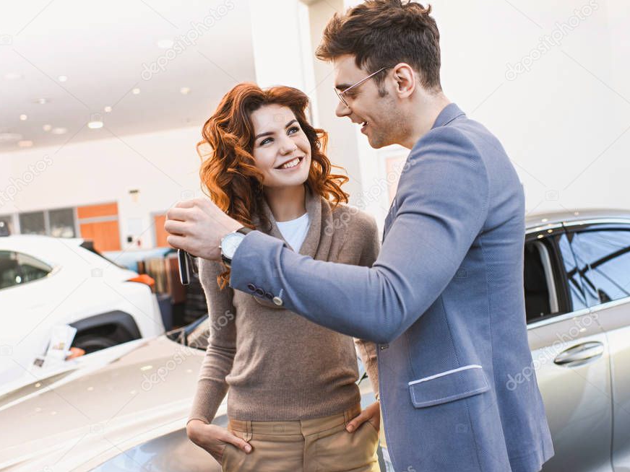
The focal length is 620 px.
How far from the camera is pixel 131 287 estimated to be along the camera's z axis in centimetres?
440

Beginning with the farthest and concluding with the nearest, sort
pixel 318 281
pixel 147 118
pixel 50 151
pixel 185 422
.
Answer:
pixel 50 151 → pixel 147 118 → pixel 185 422 → pixel 318 281

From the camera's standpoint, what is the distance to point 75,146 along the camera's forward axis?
1359 centimetres

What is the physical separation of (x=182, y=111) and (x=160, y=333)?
24.0ft

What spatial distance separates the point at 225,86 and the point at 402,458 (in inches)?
356

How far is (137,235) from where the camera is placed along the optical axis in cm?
1354

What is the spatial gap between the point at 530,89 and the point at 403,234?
14.0ft

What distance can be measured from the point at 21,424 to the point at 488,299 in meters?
1.65

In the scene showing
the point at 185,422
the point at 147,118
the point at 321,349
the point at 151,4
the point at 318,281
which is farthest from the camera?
the point at 147,118

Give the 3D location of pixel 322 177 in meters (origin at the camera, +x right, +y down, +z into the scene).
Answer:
(0.02, -0.15, 1.56)

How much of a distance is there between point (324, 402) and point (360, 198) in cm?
308

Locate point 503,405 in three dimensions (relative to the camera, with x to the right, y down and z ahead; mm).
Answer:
(316, 285, 1036)

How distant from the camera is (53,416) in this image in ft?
6.60

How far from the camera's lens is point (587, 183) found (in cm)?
489

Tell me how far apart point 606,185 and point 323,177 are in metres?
4.13

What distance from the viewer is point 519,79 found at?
15.3 ft

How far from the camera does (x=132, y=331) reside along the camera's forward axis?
14.0ft

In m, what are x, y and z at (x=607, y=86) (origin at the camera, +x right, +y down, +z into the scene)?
(2.34, -1.20, 4.92)

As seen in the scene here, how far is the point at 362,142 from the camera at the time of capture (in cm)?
442

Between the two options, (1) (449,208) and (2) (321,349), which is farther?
(2) (321,349)

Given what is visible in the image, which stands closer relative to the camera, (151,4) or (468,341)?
(468,341)

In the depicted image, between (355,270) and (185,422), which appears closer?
(355,270)

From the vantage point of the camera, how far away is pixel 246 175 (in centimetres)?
143
